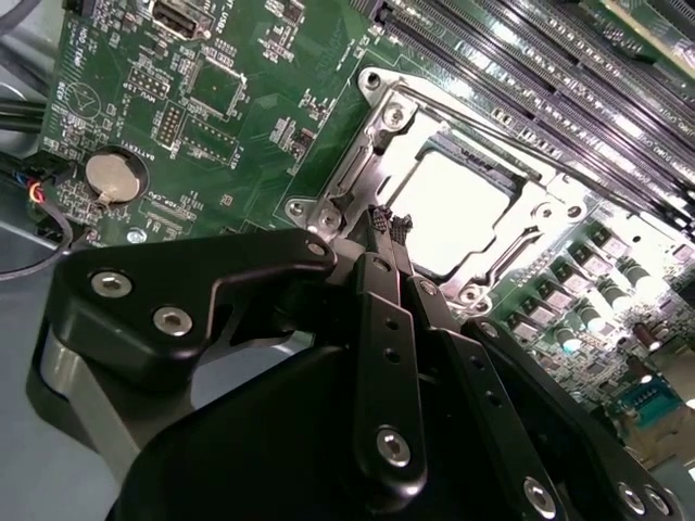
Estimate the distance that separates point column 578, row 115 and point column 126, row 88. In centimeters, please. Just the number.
15.6
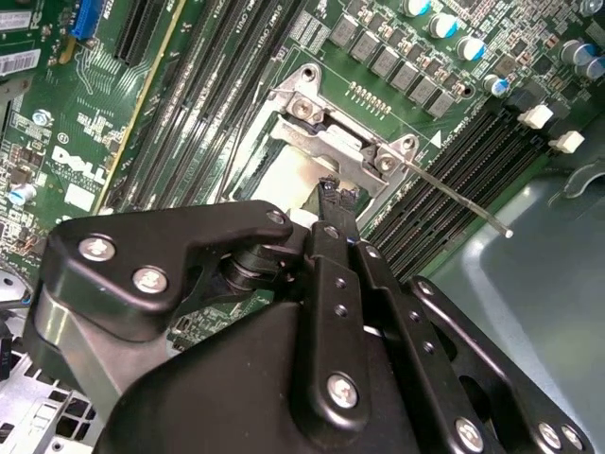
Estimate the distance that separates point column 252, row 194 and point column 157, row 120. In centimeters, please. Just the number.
5.4
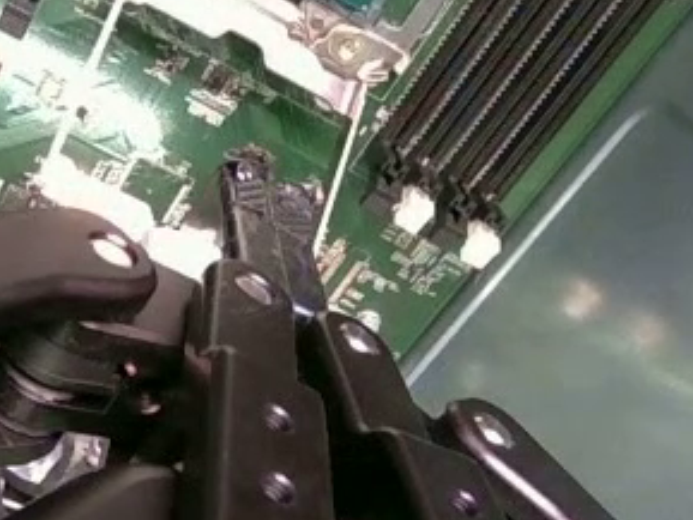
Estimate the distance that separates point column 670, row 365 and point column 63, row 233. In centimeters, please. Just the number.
13.3
